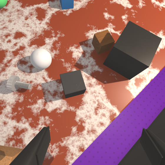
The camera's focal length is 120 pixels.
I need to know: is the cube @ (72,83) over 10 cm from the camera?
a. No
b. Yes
b
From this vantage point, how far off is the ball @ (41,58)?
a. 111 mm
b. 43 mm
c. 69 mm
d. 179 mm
d
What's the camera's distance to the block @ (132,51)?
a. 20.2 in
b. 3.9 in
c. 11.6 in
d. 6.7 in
d
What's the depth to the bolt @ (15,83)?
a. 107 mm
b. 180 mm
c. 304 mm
b
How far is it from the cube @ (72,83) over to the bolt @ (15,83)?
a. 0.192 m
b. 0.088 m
b
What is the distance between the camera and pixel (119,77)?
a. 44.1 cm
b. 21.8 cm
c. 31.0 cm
b
